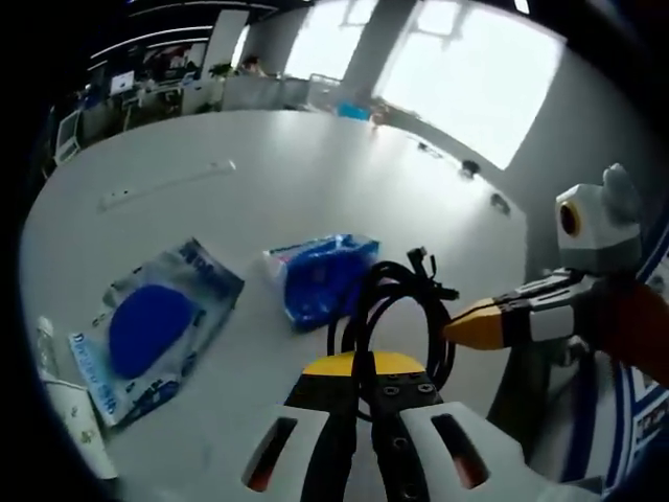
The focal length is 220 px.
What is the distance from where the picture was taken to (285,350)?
0.600ft

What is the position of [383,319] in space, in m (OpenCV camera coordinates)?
(0.030, 0.071, 0.246)

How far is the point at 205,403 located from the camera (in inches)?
4.68

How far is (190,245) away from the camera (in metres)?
0.199

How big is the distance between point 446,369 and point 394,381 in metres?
0.102

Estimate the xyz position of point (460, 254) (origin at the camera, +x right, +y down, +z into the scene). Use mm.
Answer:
(210, -5, 415)

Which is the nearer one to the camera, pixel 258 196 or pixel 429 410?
pixel 429 410

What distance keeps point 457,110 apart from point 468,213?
1757mm

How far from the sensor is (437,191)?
636 millimetres

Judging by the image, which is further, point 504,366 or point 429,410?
point 504,366

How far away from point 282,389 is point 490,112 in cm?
230.2

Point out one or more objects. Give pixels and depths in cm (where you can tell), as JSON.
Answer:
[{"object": "small bottle", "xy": [47, 350]}, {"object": "blue packet", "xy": [319, 274], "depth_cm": 23.5}, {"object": "blue disc", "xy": [157, 324]}, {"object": "coiled black cable", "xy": [402, 304]}, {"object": "white table", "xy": [313, 168], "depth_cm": 45.8}, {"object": "paper cup", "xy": [78, 418]}]

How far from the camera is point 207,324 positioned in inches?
6.32

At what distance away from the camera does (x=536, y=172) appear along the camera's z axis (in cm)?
131.9

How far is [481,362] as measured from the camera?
0.242 meters

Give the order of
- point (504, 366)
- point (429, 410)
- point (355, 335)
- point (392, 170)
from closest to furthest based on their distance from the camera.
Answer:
1. point (429, 410)
2. point (355, 335)
3. point (504, 366)
4. point (392, 170)

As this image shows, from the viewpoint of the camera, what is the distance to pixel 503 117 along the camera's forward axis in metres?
1.358

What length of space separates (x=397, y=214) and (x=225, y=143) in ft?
1.512
